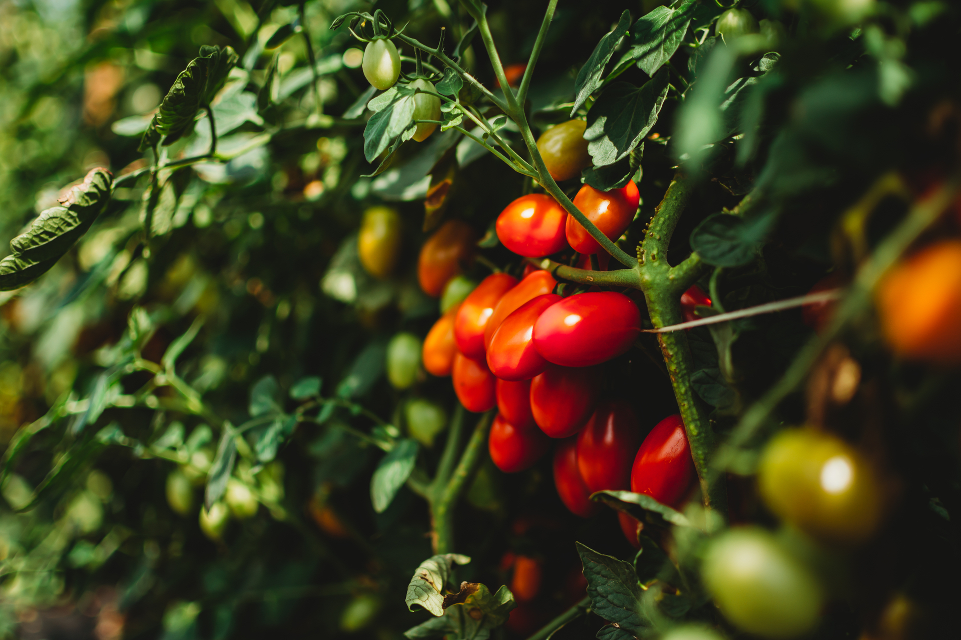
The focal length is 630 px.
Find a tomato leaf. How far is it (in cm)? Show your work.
Location: (598, 62)
Endpoints: (571, 116), (627, 11)
Span in the image = √((627 - 571)² + (116 - 11)²) = 119 px
Actual span ≈ 5.6 cm
Depth = focal length × actual span / span in the image = 630 × 5.6 / 119 = 29.6 cm
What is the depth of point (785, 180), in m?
0.169
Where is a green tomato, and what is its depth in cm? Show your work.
Location: (425, 108)
Endpoints: (425, 80), (425, 139)
Span in the image = 139 - 80 = 59 px
Actual span ≈ 2.8 cm
Depth = focal length × actual span / span in the image = 630 × 2.8 / 59 = 29.9 cm
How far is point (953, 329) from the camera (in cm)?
16.0
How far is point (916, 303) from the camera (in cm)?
16.0
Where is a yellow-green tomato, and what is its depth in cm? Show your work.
Location: (820, 485)
Endpoints: (765, 447), (877, 524)
Span in the image = √((877 - 765)² + (524 - 447)²) = 136 px
Actual span ≈ 3.6 cm
Depth = focal length × actual span / span in the image = 630 × 3.6 / 136 = 16.7 cm
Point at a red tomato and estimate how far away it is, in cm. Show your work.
Location: (587, 328)
Endpoints: (534, 342), (640, 315)
Span in the image = √((640 - 534)² + (342 - 315)²) = 109 px
Actual span ≈ 4.7 cm
Depth = focal length × actual span / span in the image = 630 × 4.7 / 109 = 27.2 cm
